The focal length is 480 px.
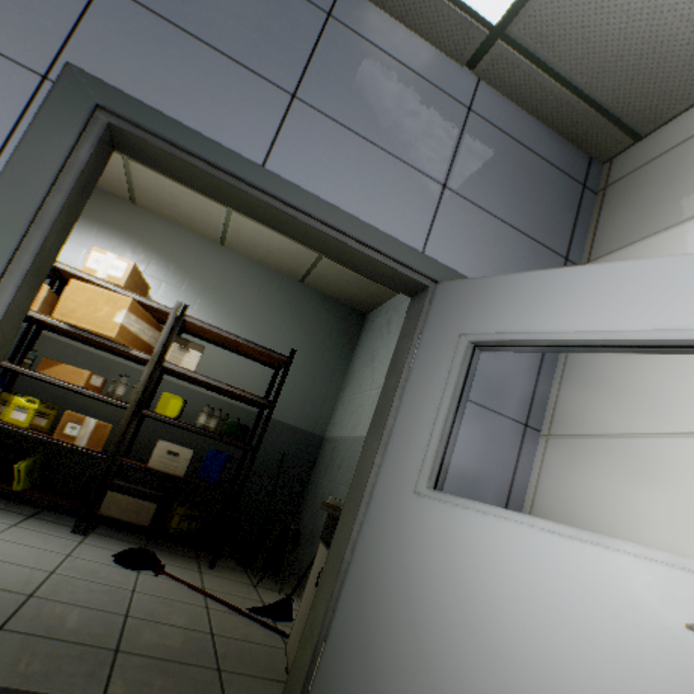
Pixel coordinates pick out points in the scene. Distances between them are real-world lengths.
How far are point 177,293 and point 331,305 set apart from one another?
1.81m

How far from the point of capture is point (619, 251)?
2428 mm

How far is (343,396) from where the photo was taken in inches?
230

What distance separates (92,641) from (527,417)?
2385 mm

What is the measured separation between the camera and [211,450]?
4966 millimetres

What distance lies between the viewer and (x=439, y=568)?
5.21 ft

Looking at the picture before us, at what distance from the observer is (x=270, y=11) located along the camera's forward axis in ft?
7.59

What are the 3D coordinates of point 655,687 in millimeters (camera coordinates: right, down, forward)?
(749, 826, 1067)

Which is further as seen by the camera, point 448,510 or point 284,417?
point 284,417

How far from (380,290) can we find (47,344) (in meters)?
3.51

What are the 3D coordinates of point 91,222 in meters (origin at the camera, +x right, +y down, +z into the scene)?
(-2.72, -1.31, 5.48)

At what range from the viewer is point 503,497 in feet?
7.39

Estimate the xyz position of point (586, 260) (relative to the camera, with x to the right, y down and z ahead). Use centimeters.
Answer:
(133, -47, 265)

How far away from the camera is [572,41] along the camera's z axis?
231cm

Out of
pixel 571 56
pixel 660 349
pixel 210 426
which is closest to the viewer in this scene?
pixel 660 349

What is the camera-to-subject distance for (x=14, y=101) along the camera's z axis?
190 cm

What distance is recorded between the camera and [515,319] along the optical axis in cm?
184

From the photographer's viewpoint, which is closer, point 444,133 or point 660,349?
point 660,349

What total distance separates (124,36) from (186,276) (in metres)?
3.77

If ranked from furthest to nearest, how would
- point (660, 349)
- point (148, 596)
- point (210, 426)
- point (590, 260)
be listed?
1. point (210, 426)
2. point (148, 596)
3. point (590, 260)
4. point (660, 349)

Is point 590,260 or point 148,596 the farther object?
point 148,596

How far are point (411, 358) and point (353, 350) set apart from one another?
3976 millimetres

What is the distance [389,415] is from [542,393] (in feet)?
2.89
